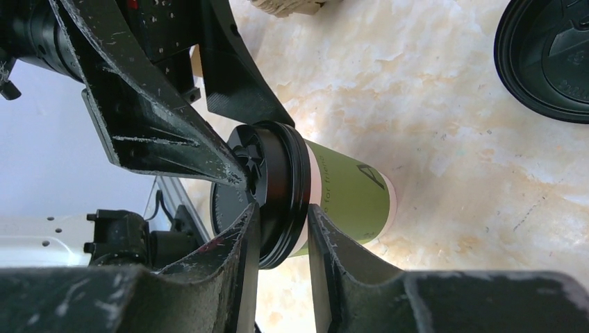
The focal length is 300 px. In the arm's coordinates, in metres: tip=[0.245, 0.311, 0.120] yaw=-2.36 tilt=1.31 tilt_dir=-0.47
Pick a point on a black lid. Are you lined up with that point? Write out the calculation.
Black lid: pixel (542, 30)
Where the gripper would land if lowered straight down: (291, 210)
Error right in the image ≈ 0.104 m
Error up in the image ≈ 0.097 m
Image right, in the arm's axes = (cos(yaw), sin(yaw)) = (cos(-2.36), sin(-2.36)) = (-0.710, -0.704)
Image up, in the arm's axes = (-sin(yaw), cos(yaw)) = (0.704, -0.710)
Move = error right × image right + error up × image up = 0.104 × (-0.710, -0.704) + 0.097 × (0.704, -0.710) = (-0.006, -0.142) m
New position = tip + move = (0.245, 0.311) + (-0.006, -0.142) = (0.239, 0.169) m
Distance to move = √((-0.006)² + (-0.142)²) = 0.142 m
Lined up (within 0.02 m)? 0.142 ≥ 0.02, so no
